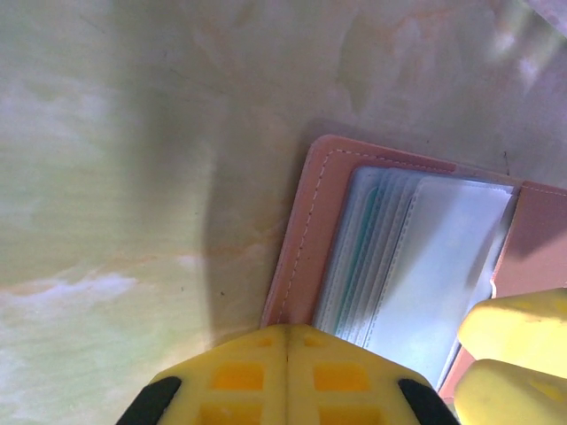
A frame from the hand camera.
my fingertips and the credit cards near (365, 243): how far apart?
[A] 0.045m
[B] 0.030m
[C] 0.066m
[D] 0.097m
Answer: [B]
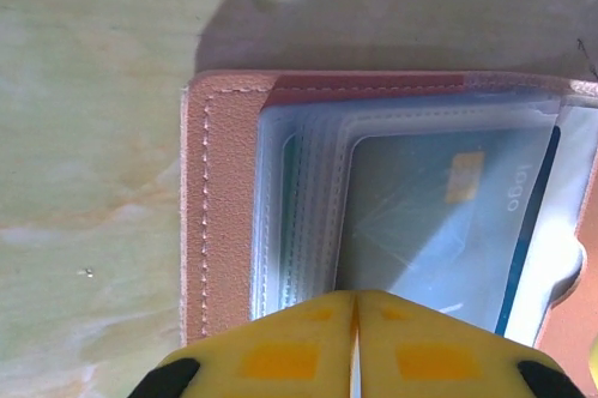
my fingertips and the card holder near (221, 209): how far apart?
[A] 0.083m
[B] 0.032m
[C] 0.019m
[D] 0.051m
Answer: [B]
